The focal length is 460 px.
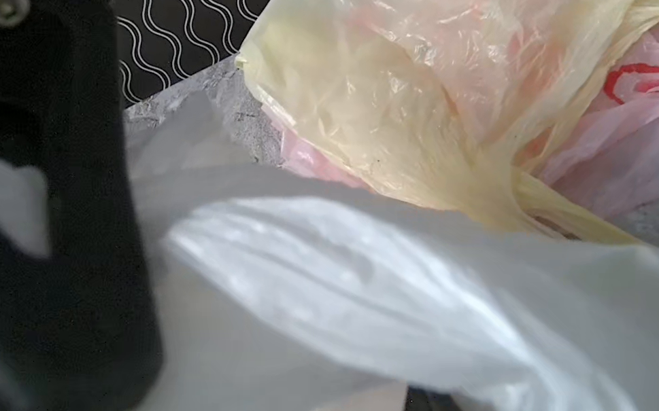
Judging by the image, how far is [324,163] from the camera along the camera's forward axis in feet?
1.190

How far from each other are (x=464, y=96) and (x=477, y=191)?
0.241 ft

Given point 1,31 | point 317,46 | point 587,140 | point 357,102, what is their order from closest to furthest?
point 1,31 < point 587,140 < point 357,102 < point 317,46

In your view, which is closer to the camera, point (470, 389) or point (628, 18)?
point (470, 389)

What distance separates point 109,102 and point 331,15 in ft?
1.238

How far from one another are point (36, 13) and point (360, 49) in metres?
0.346

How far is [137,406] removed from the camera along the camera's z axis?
4.6cm

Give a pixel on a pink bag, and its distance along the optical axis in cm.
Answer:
(645, 125), 33.2 cm

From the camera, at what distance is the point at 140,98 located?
0.636 m

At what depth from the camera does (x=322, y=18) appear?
40.9 centimetres

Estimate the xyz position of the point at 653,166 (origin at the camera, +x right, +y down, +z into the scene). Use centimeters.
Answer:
(20.8, -2.6, 31.6)

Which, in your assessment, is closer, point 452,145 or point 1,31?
point 1,31

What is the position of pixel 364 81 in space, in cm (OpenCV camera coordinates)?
(2.7, -9.7, 37.0)

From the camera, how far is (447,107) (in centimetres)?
33.7

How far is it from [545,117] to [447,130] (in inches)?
2.42

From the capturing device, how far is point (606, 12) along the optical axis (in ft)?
1.099

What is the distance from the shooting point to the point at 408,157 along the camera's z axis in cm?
32.5

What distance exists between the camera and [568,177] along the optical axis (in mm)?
322
